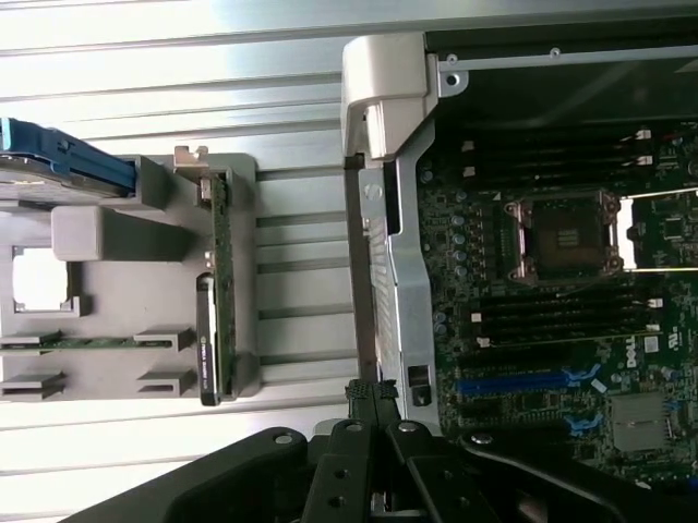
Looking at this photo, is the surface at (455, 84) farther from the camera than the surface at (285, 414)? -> no
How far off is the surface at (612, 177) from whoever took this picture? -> 35.3 centimetres
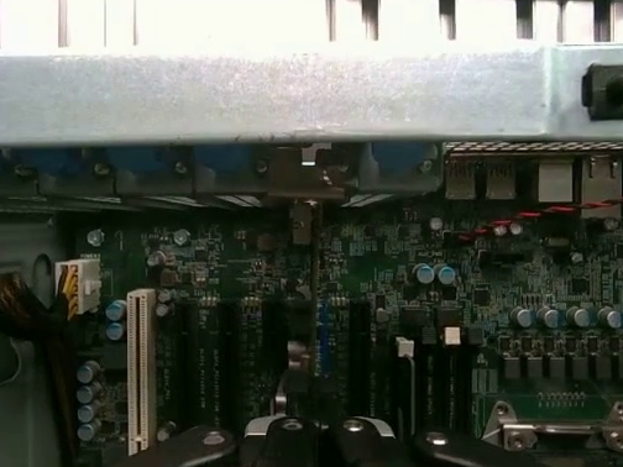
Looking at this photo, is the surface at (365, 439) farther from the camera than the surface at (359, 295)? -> no
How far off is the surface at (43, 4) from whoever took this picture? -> 24.1 centimetres
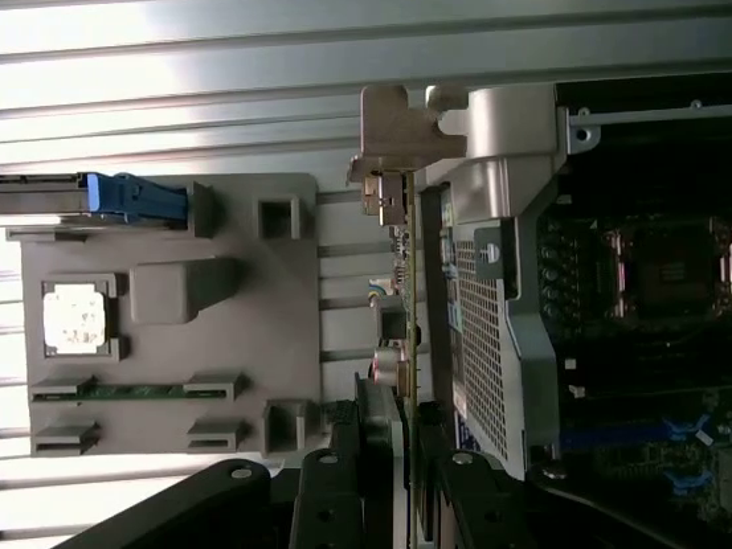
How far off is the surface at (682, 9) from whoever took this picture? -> 38.7 centimetres
